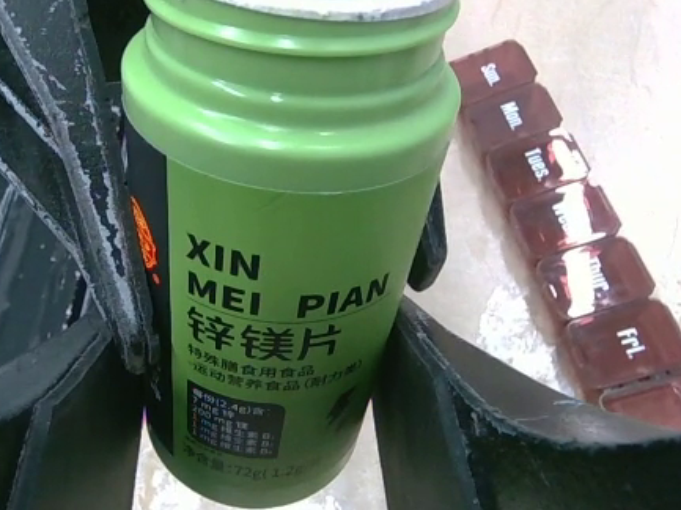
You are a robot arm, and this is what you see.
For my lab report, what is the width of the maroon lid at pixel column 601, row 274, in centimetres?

For the maroon lid at pixel column 601, row 274, the width is 2.6 centimetres.

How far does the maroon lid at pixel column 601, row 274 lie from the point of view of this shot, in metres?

Measured from the camera, the maroon lid at pixel column 601, row 274 is 0.253 metres away.

